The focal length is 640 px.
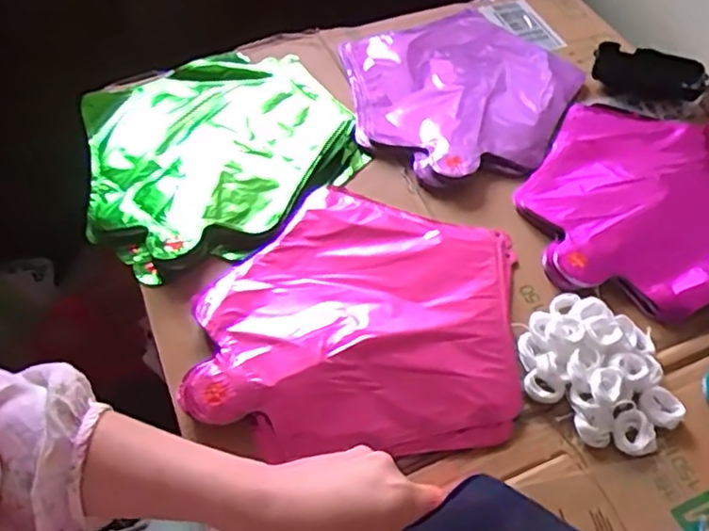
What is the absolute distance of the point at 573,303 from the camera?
1.623 feet

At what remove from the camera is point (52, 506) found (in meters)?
0.361

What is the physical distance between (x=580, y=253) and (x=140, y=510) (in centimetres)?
37.3

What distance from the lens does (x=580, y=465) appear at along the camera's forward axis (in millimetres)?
436

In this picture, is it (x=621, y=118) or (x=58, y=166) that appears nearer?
(x=621, y=118)

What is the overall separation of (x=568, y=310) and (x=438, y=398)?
5.03 inches

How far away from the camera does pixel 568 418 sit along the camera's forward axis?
451 mm

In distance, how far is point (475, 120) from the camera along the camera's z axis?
0.612 metres

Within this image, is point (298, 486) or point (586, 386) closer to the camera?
point (298, 486)

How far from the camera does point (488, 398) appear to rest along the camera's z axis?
0.449m

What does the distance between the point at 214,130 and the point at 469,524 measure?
419 mm

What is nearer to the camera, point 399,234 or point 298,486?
point 298,486

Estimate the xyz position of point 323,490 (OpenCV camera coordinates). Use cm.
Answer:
(-1.7, 12.7, 36.1)

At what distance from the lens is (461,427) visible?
44.2cm

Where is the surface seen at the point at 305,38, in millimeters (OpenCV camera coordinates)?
(-55, -259, 729)

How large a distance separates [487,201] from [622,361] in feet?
0.621

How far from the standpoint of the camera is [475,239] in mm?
537

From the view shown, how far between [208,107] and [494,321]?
13.89 inches

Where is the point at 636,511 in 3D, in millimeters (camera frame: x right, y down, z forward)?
(185, 161, 419)

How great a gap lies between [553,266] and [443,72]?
0.876 ft

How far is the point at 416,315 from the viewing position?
1.596 ft

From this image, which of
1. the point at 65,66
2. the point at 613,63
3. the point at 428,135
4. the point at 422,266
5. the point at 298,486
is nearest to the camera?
the point at 298,486

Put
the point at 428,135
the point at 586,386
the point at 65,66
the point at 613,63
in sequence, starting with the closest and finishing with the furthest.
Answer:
the point at 586,386 < the point at 428,135 < the point at 613,63 < the point at 65,66
